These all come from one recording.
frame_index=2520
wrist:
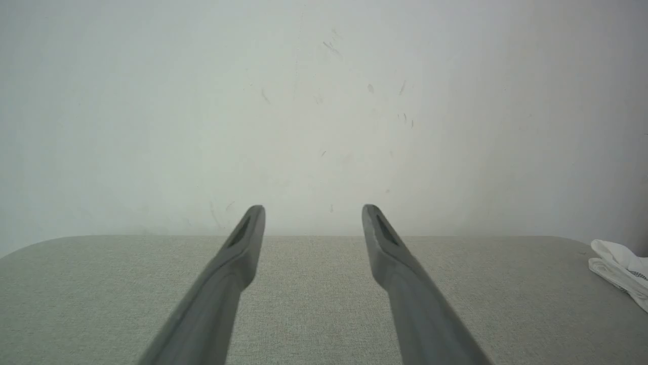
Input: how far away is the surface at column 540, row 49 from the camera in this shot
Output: 471 mm.
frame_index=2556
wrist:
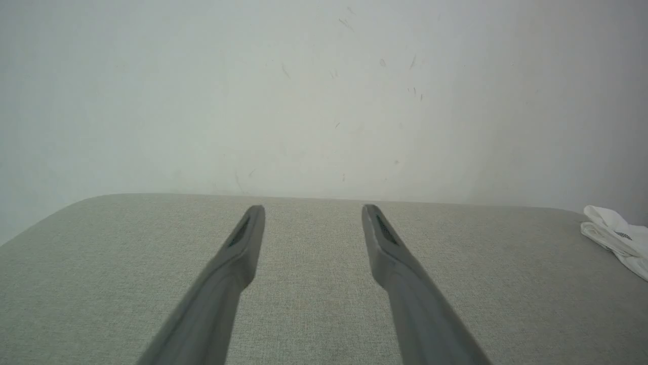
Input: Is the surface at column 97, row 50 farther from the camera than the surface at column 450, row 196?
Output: No.
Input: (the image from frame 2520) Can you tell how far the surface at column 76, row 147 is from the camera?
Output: 471 mm.
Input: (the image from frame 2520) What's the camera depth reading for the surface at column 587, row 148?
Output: 570 mm.
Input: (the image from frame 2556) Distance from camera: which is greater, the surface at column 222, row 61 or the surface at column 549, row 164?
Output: The surface at column 549, row 164.
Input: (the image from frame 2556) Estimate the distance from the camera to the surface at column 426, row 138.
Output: 583 mm.
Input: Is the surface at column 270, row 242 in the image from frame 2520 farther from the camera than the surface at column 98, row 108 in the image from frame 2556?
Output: No.
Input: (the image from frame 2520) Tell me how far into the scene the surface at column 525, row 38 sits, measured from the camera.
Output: 460 mm.
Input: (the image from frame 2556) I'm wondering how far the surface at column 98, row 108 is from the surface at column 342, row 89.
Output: 542 mm.
